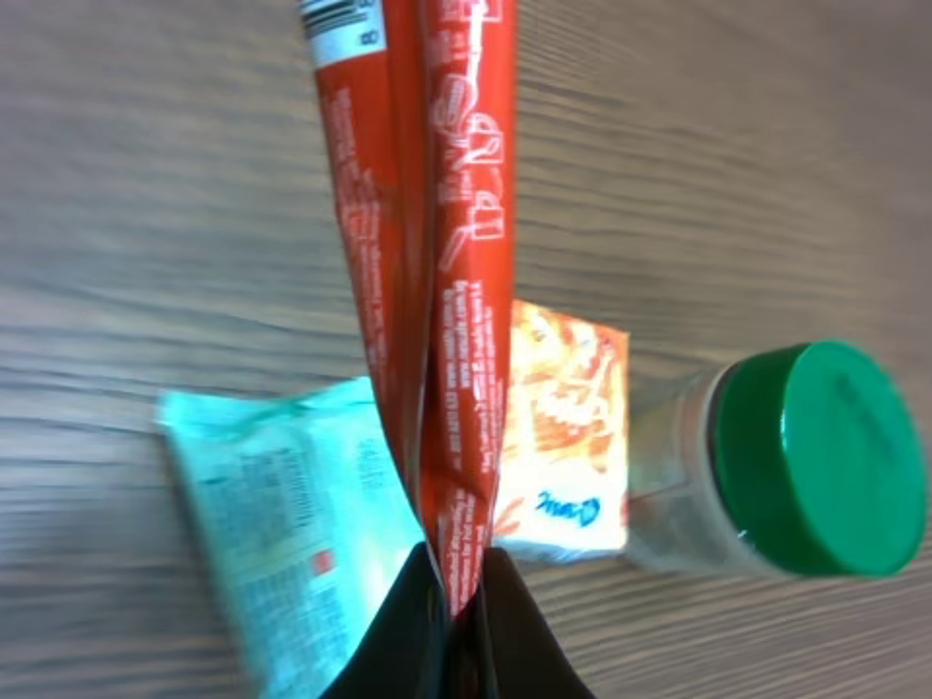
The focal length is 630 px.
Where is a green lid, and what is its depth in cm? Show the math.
Pixel: (818, 455)
Opposite edges: (795, 346), (840, 573)
Size in pixels = √((840 − 795)² + (573 − 346)²) = 231 px
Actual size ≈ 6.1 cm
Distance = focal length × actual size ÷ size in pixels = 630 × 6.1 ÷ 231 = 16.6 cm
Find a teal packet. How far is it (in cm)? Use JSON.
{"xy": [305, 521], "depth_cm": 15.6}
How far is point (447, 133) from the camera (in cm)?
7.2
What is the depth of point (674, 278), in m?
0.28
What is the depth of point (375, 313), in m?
0.08
